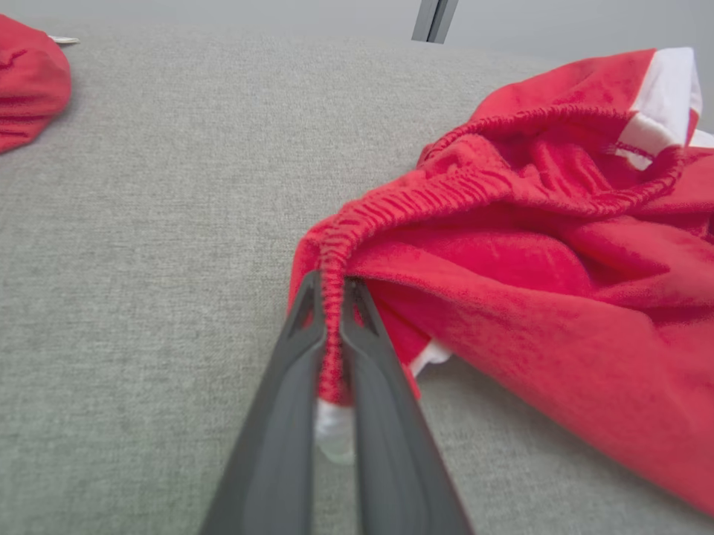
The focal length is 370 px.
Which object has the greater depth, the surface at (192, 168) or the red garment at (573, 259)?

surface at (192, 168)

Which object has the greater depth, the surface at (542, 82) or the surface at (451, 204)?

surface at (542, 82)

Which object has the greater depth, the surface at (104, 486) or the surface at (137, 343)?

surface at (137, 343)

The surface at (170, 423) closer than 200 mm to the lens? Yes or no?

yes

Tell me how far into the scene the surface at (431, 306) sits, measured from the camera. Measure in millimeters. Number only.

112

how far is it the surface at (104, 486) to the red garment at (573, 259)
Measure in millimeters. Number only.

164

